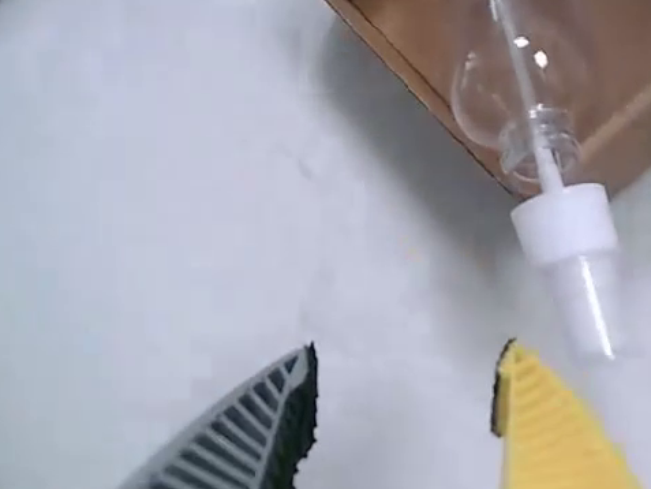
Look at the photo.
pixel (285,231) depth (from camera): 252 mm.
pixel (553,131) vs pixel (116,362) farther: Pixel (116,362).
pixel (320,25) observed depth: 257 mm.
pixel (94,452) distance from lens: 285 mm.
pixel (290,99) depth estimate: 259 mm.
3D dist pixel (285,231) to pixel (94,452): 137 mm.
